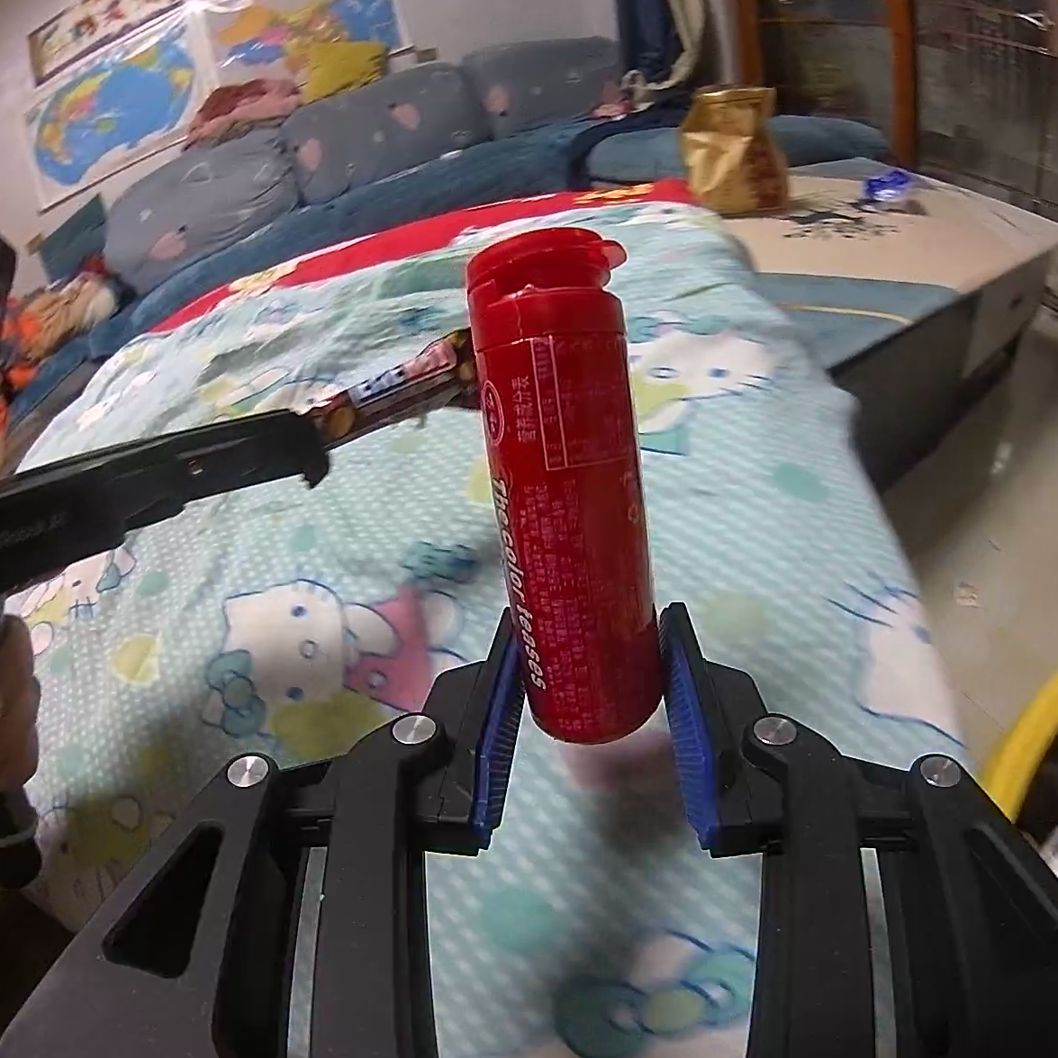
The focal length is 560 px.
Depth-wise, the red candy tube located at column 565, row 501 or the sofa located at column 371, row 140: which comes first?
the red candy tube
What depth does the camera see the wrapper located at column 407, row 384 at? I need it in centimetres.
16.4 centimetres
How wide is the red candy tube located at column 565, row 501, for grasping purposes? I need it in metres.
0.026 metres
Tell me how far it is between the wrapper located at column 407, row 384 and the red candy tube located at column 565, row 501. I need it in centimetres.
9.6 centimetres
